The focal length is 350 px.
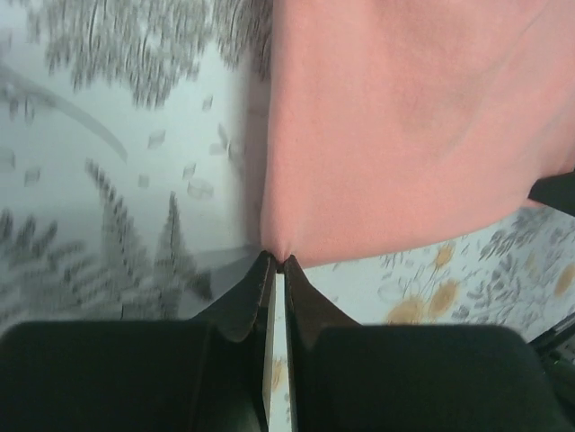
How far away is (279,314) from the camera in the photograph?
166mm

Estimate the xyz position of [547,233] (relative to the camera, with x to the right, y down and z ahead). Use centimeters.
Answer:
(23.5, 1.2, 30.6)

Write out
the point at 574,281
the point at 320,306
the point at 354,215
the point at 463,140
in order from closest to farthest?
the point at 320,306, the point at 354,215, the point at 463,140, the point at 574,281

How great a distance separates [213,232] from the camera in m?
0.138

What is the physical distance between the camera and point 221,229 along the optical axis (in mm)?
140

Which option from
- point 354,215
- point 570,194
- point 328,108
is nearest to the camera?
point 328,108

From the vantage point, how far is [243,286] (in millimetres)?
104

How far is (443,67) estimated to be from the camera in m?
0.159

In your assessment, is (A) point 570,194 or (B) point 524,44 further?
(A) point 570,194

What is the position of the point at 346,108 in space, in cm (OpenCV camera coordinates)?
(2.7, -4.5, 14.5)

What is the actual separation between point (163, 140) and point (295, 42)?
0.187ft

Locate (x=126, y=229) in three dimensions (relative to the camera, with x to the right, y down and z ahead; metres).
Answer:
(-0.053, 0.004, 0.121)

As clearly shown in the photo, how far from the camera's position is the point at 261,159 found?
139mm

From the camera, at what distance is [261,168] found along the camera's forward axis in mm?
140

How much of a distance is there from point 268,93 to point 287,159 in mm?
26

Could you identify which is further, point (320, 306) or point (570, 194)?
point (570, 194)

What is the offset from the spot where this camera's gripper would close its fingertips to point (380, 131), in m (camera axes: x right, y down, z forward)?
(0.046, -0.057, 0.008)

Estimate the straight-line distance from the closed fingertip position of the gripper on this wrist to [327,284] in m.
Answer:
0.044

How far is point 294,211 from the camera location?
0.147m

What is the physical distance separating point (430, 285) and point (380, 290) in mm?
49

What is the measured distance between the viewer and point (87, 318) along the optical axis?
0.405 feet

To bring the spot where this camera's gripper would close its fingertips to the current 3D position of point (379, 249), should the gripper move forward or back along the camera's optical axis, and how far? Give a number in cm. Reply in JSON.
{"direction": "forward", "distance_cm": 3.3}

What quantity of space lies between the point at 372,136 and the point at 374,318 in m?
0.112

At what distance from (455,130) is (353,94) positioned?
2.78 inches

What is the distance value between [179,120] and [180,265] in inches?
2.13

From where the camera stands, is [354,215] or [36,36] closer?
[36,36]

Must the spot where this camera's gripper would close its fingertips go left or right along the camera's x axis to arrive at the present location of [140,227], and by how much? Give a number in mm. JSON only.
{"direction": "left", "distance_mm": 48}
